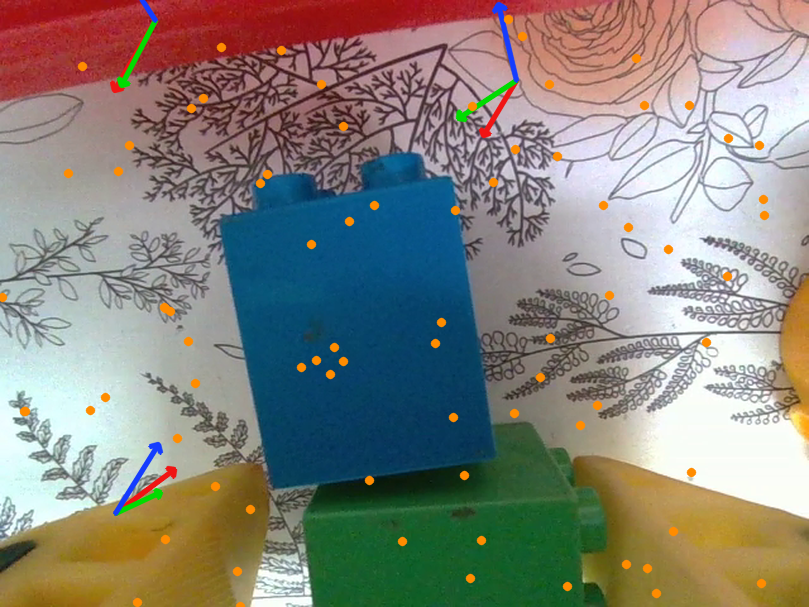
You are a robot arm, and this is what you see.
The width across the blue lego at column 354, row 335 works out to 3.1 centimeters.
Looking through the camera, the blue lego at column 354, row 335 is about 6.5 centimeters away.
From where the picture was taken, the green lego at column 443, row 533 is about 6.8 centimeters away.
